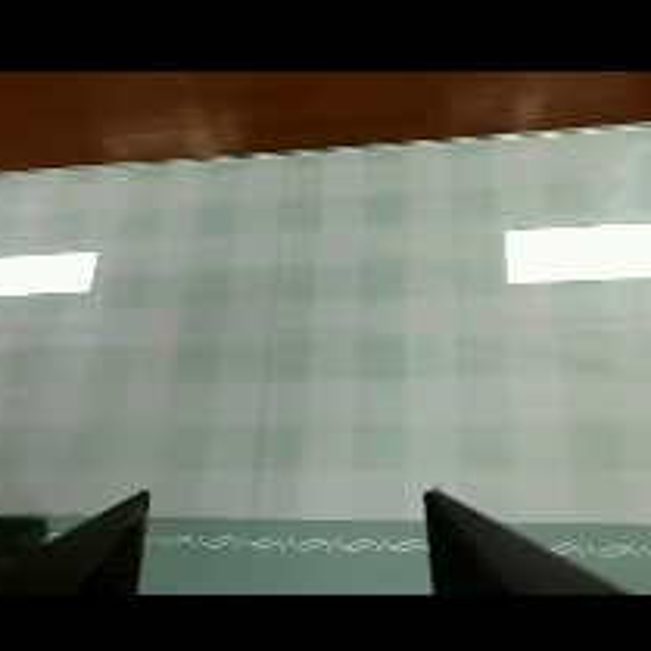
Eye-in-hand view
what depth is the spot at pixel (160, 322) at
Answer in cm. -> 65.3 cm.
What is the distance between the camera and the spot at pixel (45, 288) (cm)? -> The depth is 69.2 cm.
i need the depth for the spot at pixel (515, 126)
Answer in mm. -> Maybe 715 mm.
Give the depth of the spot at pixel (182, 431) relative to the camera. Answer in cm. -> That's 59.2 cm.
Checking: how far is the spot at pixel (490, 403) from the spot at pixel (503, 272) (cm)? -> roughly 12.6 cm
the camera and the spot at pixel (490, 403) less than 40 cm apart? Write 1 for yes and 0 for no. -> 0
